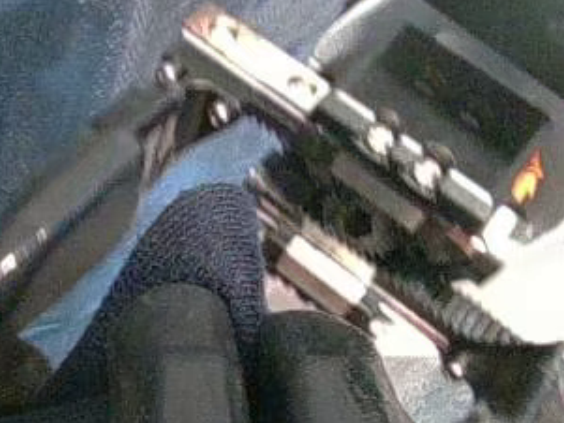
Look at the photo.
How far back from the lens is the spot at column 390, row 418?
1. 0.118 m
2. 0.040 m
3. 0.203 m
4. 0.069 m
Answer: 4
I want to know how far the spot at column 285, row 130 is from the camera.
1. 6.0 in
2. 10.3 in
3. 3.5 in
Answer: 1
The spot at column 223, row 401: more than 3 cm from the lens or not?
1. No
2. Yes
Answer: 2
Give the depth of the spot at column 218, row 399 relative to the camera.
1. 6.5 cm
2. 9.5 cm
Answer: 1
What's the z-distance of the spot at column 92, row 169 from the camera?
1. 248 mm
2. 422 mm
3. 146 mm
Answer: 3
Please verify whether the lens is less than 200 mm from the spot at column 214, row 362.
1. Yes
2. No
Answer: 1
